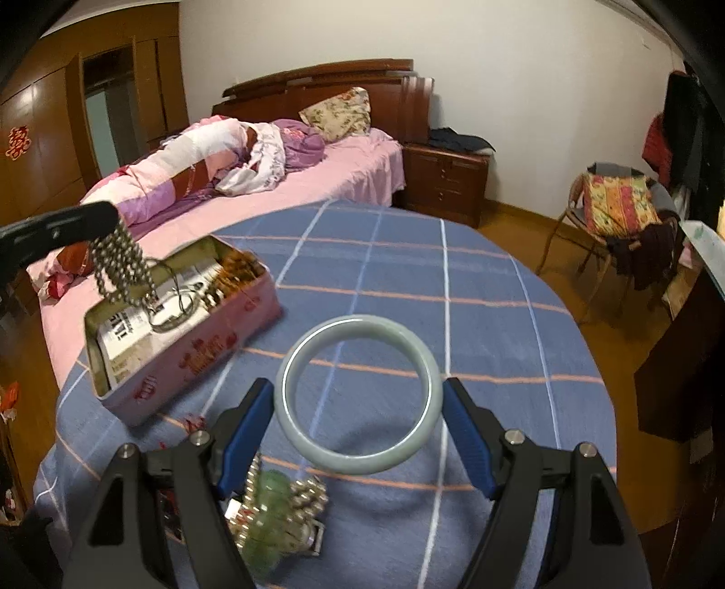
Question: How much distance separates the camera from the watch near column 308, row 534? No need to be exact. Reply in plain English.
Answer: The distance from the camera to the watch near column 308, row 534 is 12 centimeters.

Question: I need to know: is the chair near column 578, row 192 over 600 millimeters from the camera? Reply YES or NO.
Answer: YES.

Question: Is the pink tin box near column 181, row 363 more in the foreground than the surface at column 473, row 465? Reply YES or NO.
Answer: NO.

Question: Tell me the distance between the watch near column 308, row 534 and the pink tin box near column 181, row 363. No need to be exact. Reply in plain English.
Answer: The distance from the watch near column 308, row 534 to the pink tin box near column 181, row 363 is 16 centimeters.

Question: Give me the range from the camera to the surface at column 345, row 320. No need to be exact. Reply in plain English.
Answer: The surface at column 345, row 320 has a depth from the camera of 13 centimeters.

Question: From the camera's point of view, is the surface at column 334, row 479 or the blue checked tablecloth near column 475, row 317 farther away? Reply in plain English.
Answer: Of the blue checked tablecloth near column 475, row 317 and the surface at column 334, row 479, the more distant from the viewpoint is the blue checked tablecloth near column 475, row 317.

